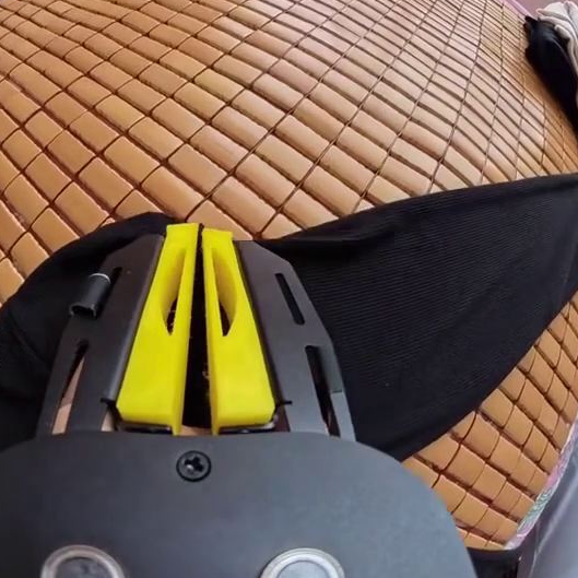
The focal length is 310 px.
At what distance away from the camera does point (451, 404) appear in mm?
178

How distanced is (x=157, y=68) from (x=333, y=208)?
17.2 cm

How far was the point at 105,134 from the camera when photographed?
16.2cm

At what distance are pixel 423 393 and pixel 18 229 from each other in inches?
10.43

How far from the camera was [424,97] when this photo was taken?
0.765ft

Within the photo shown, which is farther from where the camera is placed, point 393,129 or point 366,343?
point 393,129

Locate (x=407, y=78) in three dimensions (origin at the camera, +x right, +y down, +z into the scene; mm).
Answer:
(121, -181, 234)

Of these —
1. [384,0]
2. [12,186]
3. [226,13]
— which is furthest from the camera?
[384,0]

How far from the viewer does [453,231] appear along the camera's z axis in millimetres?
201

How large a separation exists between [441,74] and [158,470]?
36.3 cm

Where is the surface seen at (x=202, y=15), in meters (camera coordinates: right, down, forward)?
(-0.065, -0.247, 0.200)

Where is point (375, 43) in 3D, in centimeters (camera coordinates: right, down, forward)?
(10.1, -22.8, 23.7)

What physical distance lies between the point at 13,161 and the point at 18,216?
0.05 meters

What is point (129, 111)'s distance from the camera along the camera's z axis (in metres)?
0.17

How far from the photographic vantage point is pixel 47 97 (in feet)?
0.50

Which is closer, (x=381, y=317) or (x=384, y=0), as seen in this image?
(x=381, y=317)

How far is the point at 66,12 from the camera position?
168mm

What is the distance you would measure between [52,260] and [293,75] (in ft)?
0.72

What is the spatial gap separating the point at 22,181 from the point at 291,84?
212 mm

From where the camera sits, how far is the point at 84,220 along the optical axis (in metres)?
0.15

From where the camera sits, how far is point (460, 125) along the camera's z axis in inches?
9.32

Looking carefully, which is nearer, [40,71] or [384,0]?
[40,71]

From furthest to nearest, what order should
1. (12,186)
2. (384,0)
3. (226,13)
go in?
(384,0)
(226,13)
(12,186)
